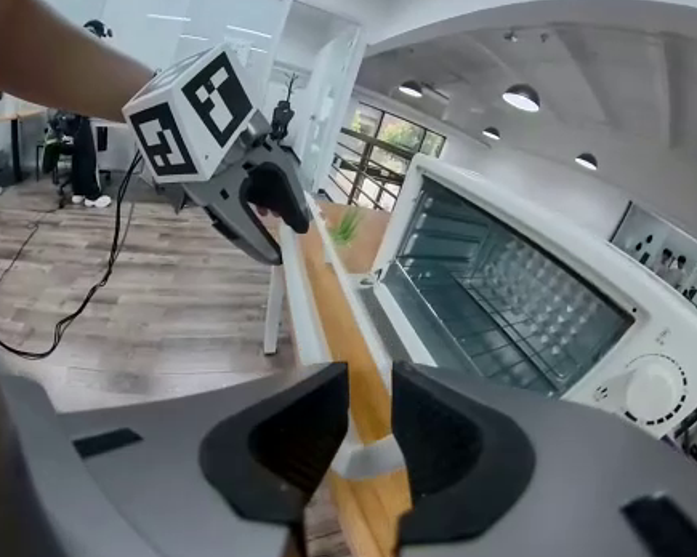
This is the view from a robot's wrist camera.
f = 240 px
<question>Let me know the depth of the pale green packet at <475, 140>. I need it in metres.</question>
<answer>I don't see any pale green packet in this image.</answer>
<question>Estimate the distance from the camera to pixel <523, 138>. I need it in metres.</question>
<answer>approximately 4.06 metres</answer>
<question>Depth estimate for pixel <290, 130>, please. I need it in metres.</question>
<answer>approximately 4.33 metres</answer>
